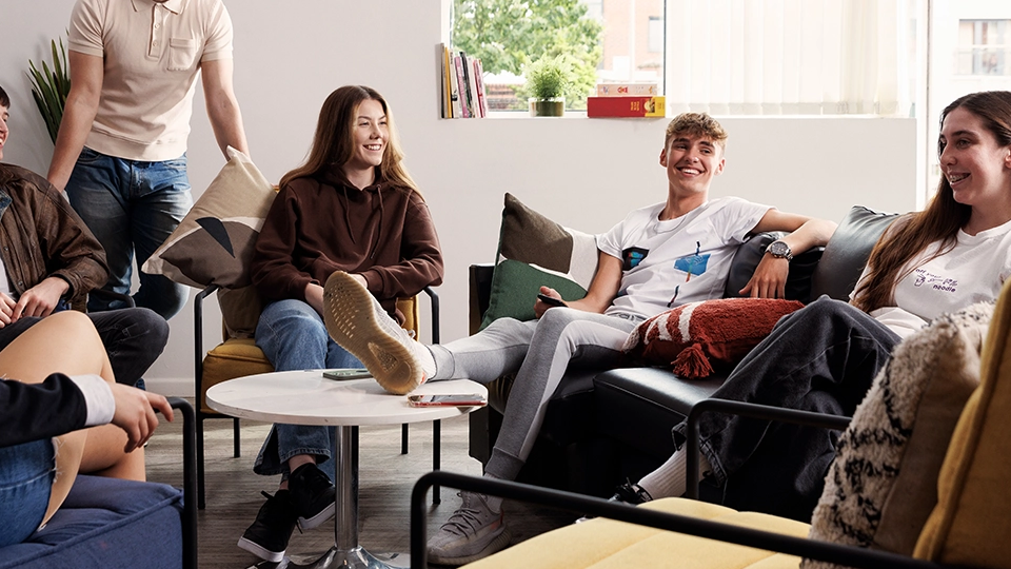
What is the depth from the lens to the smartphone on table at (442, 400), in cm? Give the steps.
Edge pixels: (408, 400), (486, 400)
Real size across the line of sight ≈ 16.6 cm
Apparent size = 486 - 408 = 78 px
Focal length ≈ 1100 px
Depth = focal length * real size / apparent size = 1100 * 16.6 / 78 = 234.1 cm
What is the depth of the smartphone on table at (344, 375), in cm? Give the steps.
Edge pixels: (322, 375), (371, 374)
Real size across the line of sight ≈ 11.4 cm
Apparent size = sqrt((371 - 322)^2 + (375 - 374)^2) = 49 px
Depth = focal length * real size / apparent size = 1100 * 11.4 / 49 = 255.9 cm
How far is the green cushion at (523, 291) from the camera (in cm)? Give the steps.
Edge pixels: (490, 292), (586, 292)
Real size across the line of sight ≈ 29.4 cm
Apparent size = 586 - 490 = 96 px
Depth = focal length * real size / apparent size = 1100 * 29.4 / 96 = 336.9 cm
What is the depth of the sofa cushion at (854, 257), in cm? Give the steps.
Edge pixels: (868, 208), (813, 299)
Real size across the line of sight ≈ 30.1 cm
Apparent size = sqrt((868 - 813)^2 + (299 - 208)^2) = 106 px
Depth = focal length * real size / apparent size = 1100 * 30.1 / 106 = 312.4 cm
